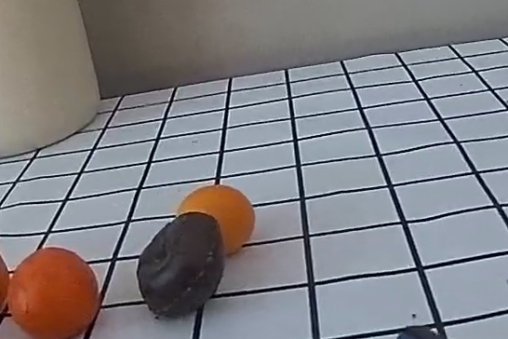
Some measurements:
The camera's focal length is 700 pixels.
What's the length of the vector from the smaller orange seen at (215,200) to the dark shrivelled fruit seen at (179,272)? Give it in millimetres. 50mm.
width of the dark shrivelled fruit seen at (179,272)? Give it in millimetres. 36mm.
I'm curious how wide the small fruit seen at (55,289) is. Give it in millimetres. 38mm.
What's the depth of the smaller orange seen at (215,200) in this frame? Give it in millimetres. 310mm.
